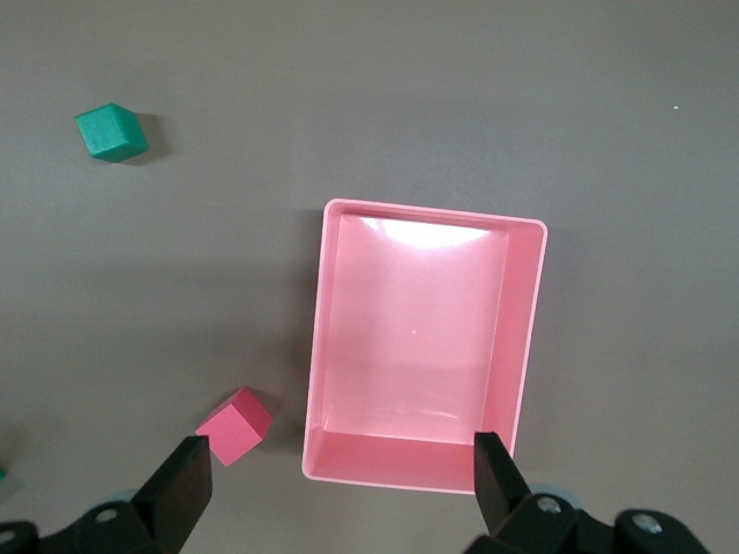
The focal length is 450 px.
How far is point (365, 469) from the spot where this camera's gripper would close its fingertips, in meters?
0.407

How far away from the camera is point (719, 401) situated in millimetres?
605

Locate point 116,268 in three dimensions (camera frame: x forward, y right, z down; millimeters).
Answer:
(581, -335, -14)

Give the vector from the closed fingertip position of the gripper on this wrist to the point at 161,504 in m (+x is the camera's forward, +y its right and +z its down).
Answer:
(-0.049, -0.044, -0.001)

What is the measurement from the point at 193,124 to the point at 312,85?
157mm

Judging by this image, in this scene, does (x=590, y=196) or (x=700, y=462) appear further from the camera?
(x=700, y=462)

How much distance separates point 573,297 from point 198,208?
0.502 m

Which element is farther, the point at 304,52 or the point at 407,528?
the point at 407,528

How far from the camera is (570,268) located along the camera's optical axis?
582 mm

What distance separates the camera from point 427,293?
0.584 m

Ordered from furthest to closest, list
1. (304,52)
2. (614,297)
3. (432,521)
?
(432,521) → (614,297) → (304,52)

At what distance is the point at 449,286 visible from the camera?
0.582 metres

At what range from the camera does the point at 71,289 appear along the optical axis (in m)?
0.584

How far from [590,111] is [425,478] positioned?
495 millimetres

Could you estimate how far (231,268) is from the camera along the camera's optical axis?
0.582 m

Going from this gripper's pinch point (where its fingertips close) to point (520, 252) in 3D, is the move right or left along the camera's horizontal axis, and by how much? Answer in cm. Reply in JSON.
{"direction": "right", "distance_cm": 18.8}

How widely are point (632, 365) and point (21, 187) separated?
0.835 metres

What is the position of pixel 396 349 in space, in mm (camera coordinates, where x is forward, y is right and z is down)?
(593, 32, 93)

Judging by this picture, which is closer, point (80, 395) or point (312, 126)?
point (312, 126)

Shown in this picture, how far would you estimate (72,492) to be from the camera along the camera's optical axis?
622 mm

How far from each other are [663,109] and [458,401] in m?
0.455

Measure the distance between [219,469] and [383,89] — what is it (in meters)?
0.553

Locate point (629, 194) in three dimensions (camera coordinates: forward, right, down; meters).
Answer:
(0.569, 0.331, -0.108)

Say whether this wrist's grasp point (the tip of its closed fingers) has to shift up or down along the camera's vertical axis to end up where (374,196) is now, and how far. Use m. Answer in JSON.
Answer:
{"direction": "up", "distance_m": 0.164}

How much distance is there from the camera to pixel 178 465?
12.7 cm

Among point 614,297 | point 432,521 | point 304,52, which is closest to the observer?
point 304,52

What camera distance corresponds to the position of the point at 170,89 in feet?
1.813
